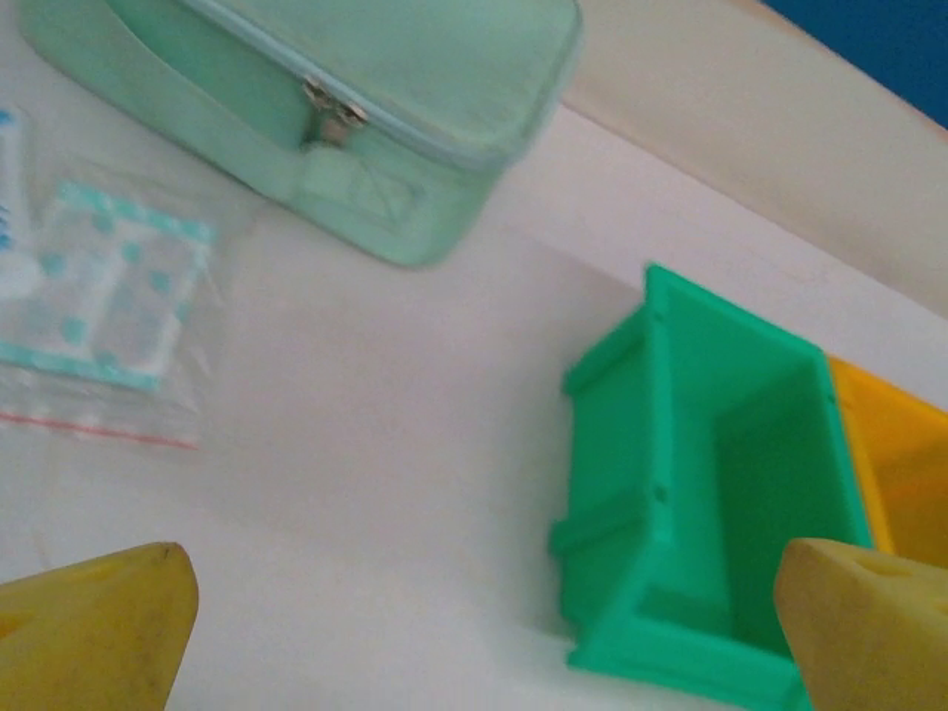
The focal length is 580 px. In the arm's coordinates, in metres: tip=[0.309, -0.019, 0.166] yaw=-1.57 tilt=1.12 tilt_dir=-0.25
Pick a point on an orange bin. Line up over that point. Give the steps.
Orange bin: pixel (896, 436)
Going straight down, the gripper lands at: (295, 674)
Error right in the image: about 0.334 m
Error up in the image: about 0.138 m
Image right, in the arm's axes = (cos(yaw), sin(yaw)) = (cos(-1.57), sin(-1.57)) = (0.001, -1.000)
Image up, in the arm's axes = (-sin(yaw), cos(yaw)) = (1.000, 0.001)
Move = error right * image right + error up * image up = 0.334 * (0.001, -1.000) + 0.138 * (1.000, 0.001) = (0.138, -0.334) m
Goal = tip + move = (0.309, -0.019) + (0.138, -0.334) = (0.447, -0.353) m
Distance to move = sqrt(0.138^2 + (-0.334)^2) = 0.361 m
Lined up before moving (within 0.02 m)? 0.361 >= 0.02, so no
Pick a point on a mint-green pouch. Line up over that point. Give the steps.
Mint-green pouch: pixel (374, 114)
Going straight down, the gripper lands at: (295, 674)
Error right in the image: about -0.020 m (measured in the arm's xy plane; from this camera angle, the point appears right of the landing spot)
Error up in the image: about 0.201 m
Image right, in the arm's axes = (cos(yaw), sin(yaw)) = (cos(-1.57), sin(-1.57)) = (0.001, -1.000)
Image up, in the arm's axes = (-sin(yaw), cos(yaw)) = (1.000, 0.001)
Move = error right * image right + error up * image up = -0.020 * (0.001, -1.000) + 0.201 * (1.000, 0.001) = (0.201, 0.020) m
Goal = tip + move = (0.309, -0.019) + (0.201, 0.020) = (0.510, 0.001) m
Distance to move = sqrt(0.201^2 + 0.020^2) = 0.202 m
Lined up before moving (within 0.02 m)? 0.202 >= 0.02, so no
